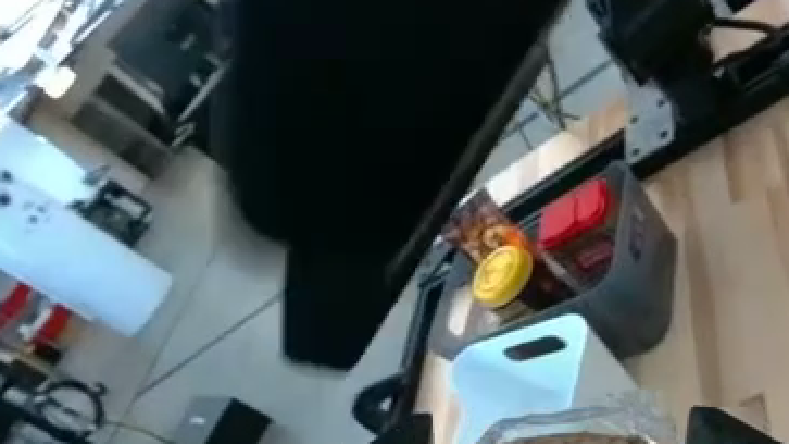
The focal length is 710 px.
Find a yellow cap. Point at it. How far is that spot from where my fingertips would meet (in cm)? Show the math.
Where the fingertips would meet: pixel (556, 441), depth ≈ 11.0 cm
Yellow cap: pixel (507, 268), depth ≈ 51.9 cm
Ahead = object depth − fingertip depth = 51.9 − 11.0 = 40.9 cm
Right of the fingertips ≈ 0.2 cm
Down from the fingertips ≈ -5.5 cm
Distance = √(ahead² + right² + down²) = √(40.9² + 0.2² + (-5.5)²) = 41.3 cm
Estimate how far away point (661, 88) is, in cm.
62.3
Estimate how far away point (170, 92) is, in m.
4.566
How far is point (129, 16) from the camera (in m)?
4.448
